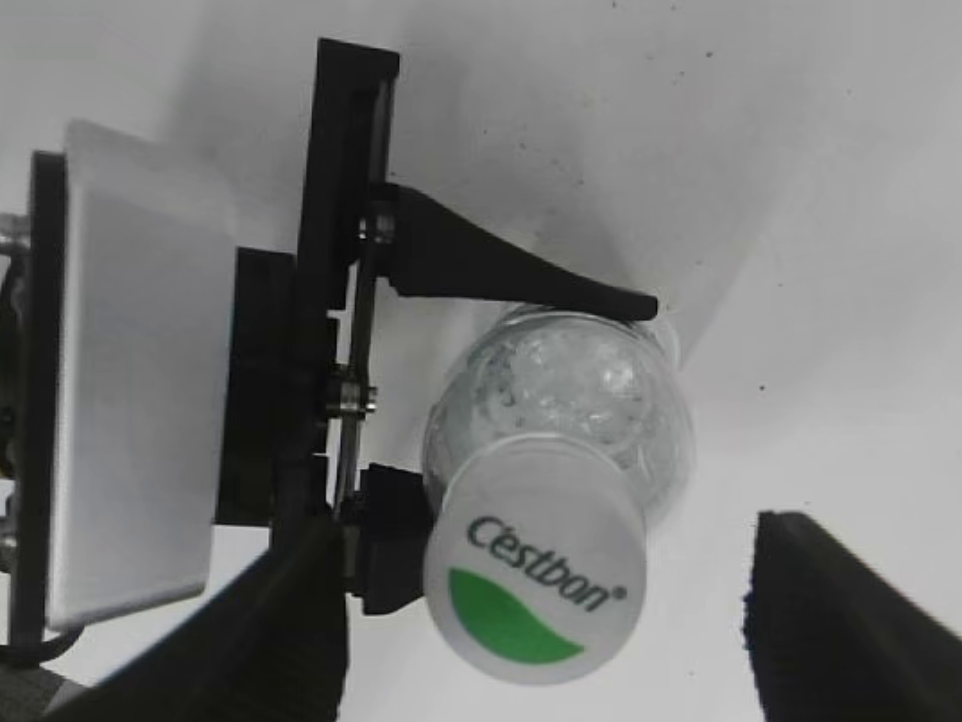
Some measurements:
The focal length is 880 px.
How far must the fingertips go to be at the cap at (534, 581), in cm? 0.3 centimetres
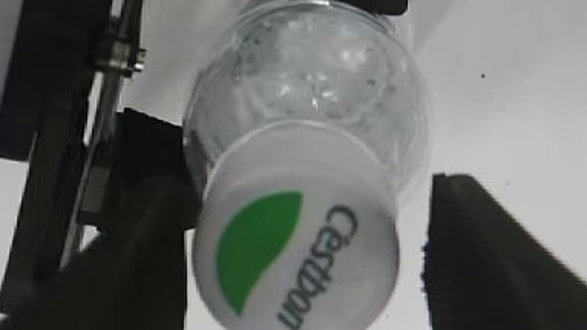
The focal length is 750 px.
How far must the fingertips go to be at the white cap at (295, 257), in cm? 1.1 centimetres
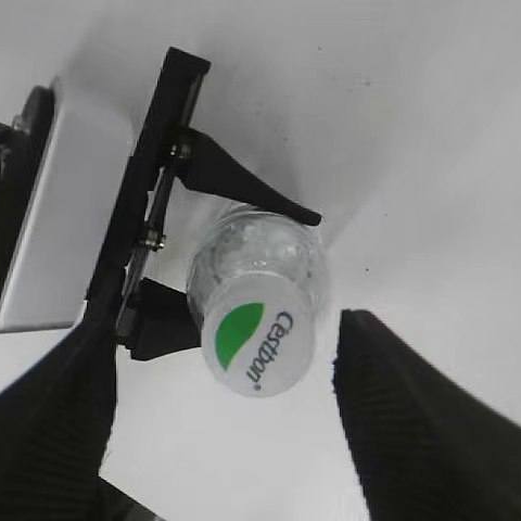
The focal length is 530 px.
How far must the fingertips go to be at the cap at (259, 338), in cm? 1.9 centimetres
